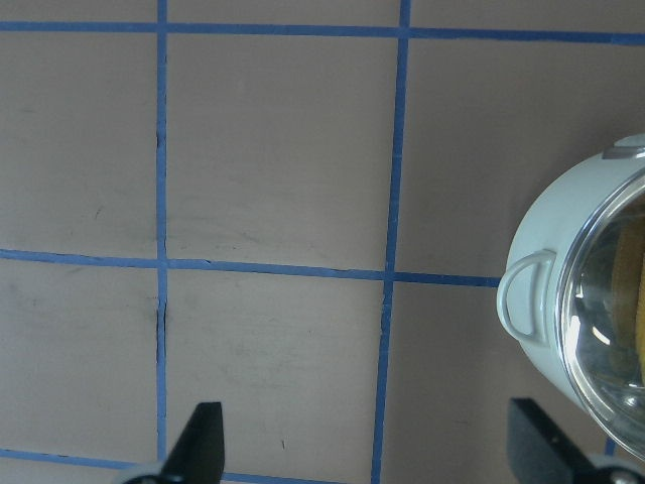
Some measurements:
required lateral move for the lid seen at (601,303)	right
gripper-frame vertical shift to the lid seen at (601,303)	1.0 in down
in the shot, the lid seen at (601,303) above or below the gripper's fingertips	above
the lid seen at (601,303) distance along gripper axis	10.6 in
